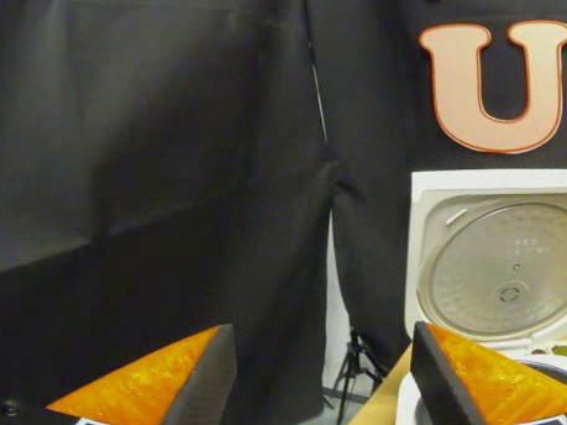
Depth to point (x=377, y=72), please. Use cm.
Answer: 87.6cm
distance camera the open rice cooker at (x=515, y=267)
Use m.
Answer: 0.359m
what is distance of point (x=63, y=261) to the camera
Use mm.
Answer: 475mm
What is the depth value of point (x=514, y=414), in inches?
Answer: 3.0in
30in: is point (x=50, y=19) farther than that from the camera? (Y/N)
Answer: N
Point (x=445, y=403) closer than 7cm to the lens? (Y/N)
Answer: N
